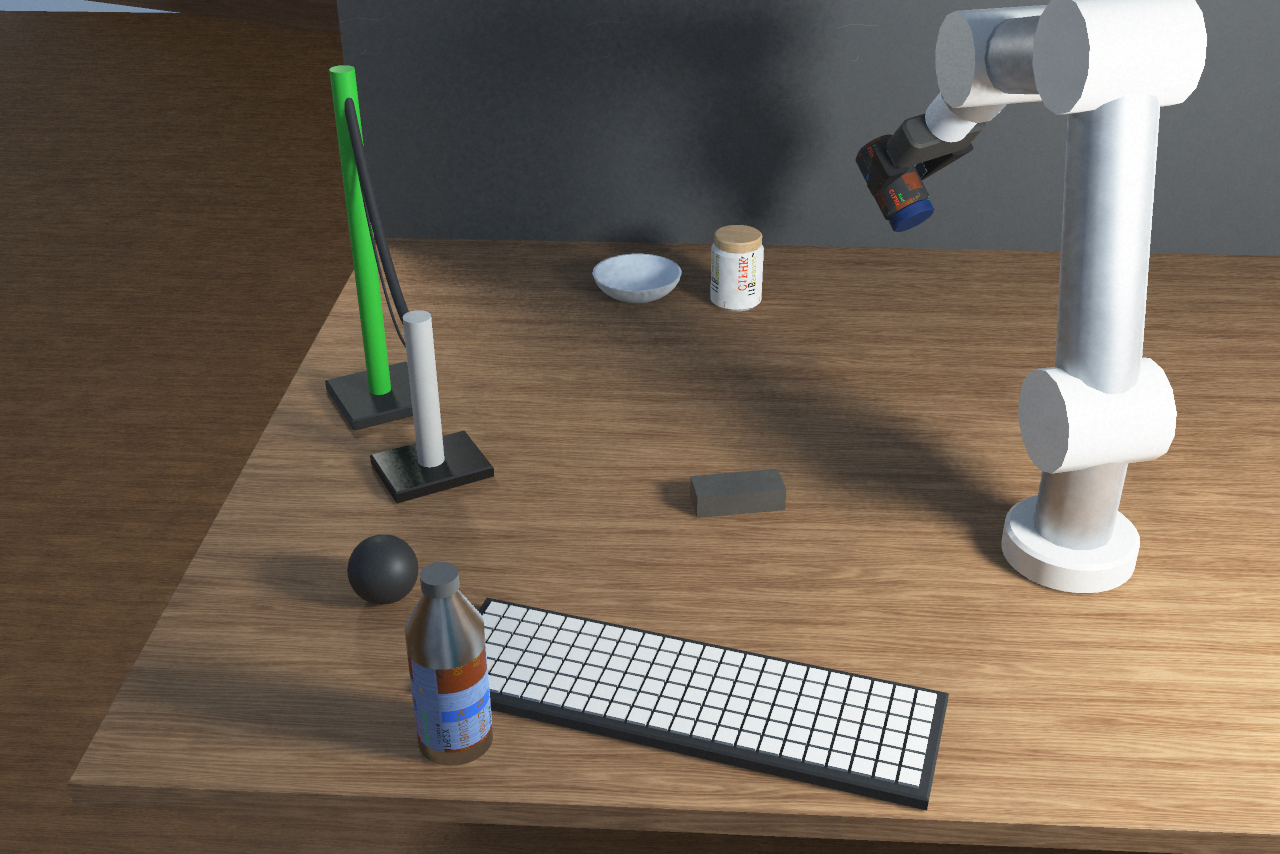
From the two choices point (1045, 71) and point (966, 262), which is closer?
point (1045, 71)

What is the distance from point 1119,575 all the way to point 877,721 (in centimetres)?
32.7

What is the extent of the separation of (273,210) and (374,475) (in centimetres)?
265.5

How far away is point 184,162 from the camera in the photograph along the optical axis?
14.049 feet

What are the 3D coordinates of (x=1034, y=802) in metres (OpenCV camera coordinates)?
(0.315, 0.300, 1.092)

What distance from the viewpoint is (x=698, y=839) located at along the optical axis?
1958 mm

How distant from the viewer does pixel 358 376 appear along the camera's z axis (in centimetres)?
165.7

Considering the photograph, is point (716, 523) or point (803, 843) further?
point (803, 843)

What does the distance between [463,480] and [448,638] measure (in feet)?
1.403

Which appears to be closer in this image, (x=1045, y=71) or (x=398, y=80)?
(x=1045, y=71)

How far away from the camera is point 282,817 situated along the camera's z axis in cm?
199.6

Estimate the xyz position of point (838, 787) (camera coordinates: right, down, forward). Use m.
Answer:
(0.160, 0.290, 1.100)

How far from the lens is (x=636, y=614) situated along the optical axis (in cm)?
129.4

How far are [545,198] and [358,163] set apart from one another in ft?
1.907

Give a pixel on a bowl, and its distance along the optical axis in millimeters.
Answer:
[637,277], 1910 millimeters

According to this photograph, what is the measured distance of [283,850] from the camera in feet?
6.378

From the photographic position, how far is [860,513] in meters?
1.434

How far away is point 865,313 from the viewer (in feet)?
6.001

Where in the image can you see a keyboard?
[715,702]
